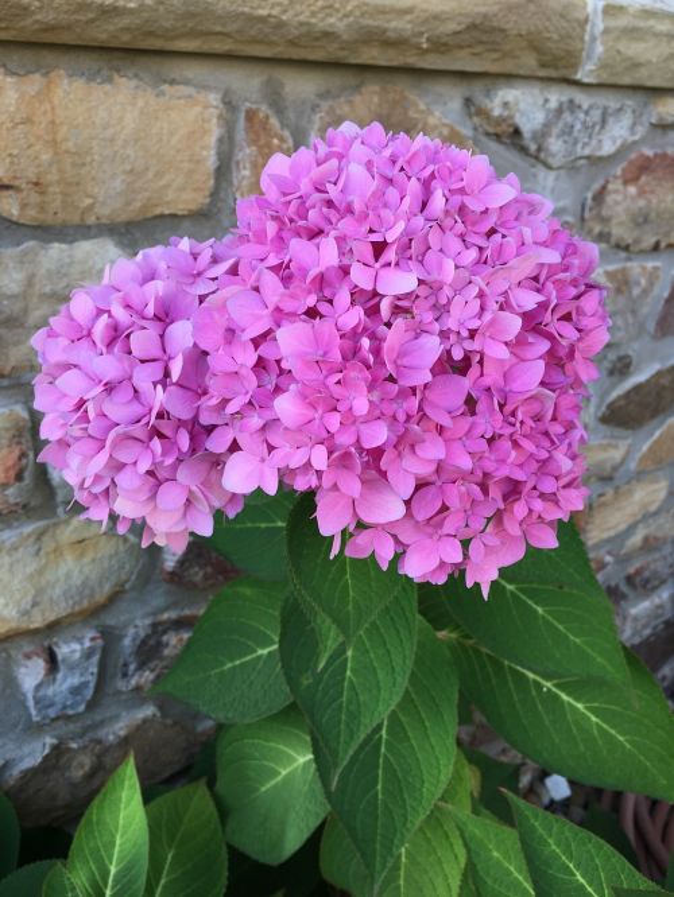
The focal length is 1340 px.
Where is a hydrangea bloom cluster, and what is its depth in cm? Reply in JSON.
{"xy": [345, 361], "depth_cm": 57.3}
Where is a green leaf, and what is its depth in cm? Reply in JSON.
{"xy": [402, 761], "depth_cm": 72.6}
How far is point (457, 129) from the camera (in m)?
0.87
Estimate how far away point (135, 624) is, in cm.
89.2
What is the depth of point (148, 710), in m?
0.93
